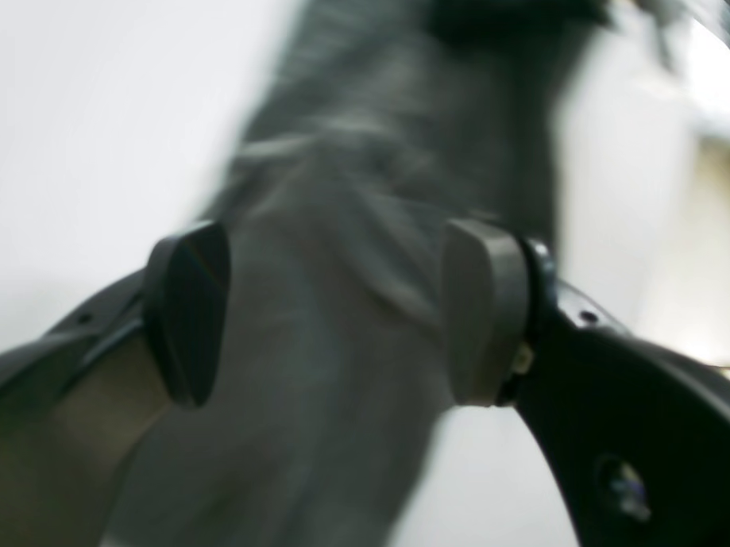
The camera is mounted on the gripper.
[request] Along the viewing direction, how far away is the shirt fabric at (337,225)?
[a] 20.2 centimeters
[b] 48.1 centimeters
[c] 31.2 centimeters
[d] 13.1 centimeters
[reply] [a] 20.2 centimeters
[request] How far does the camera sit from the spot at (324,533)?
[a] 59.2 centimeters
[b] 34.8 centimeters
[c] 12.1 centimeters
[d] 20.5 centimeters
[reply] [d] 20.5 centimeters
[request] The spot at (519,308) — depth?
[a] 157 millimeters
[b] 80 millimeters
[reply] [b] 80 millimeters
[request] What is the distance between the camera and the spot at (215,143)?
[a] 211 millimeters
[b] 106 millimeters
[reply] [a] 211 millimeters
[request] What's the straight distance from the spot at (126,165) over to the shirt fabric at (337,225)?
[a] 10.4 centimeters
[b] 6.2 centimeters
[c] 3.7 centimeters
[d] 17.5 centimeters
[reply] [a] 10.4 centimeters
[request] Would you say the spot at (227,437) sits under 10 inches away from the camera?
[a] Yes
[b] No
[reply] [a] Yes
